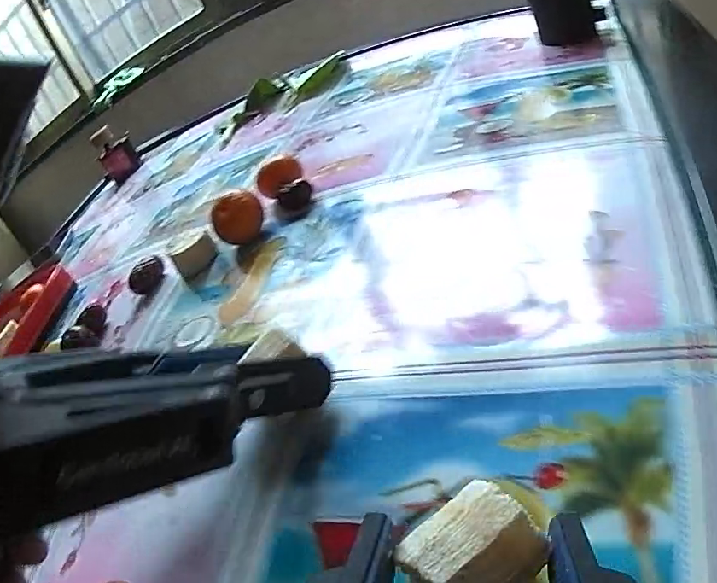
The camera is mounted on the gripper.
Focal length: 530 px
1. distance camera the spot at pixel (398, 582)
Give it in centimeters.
It's 12.6 centimeters away.
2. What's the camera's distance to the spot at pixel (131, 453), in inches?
The depth is 3.9 inches.
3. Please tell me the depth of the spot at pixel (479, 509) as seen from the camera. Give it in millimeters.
The camera is 106 millimeters from the spot at pixel (479, 509).
